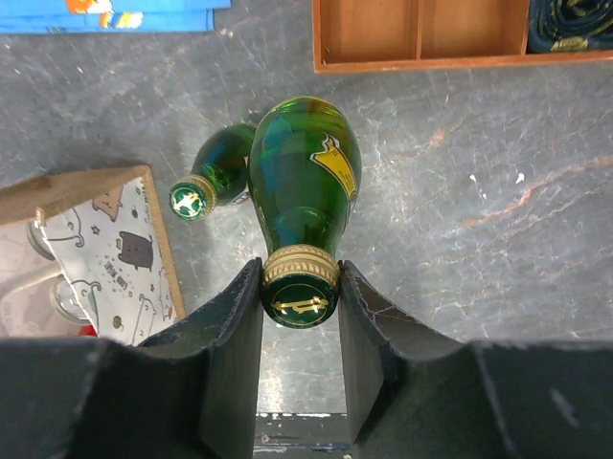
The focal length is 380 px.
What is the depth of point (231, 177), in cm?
26.9
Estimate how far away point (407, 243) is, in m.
0.422
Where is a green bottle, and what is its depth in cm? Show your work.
Pixel: (305, 163)
Endpoints: (257, 212), (350, 212)
Size in the image = 350 − 257 = 93 px
Real size ≈ 4.7 cm
Distance from the camera = focal length × real size / size in the image = 380 × 4.7 / 93 = 19.2 cm
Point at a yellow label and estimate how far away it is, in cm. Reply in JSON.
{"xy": [332, 160], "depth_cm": 18.7}
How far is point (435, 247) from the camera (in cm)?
42.1
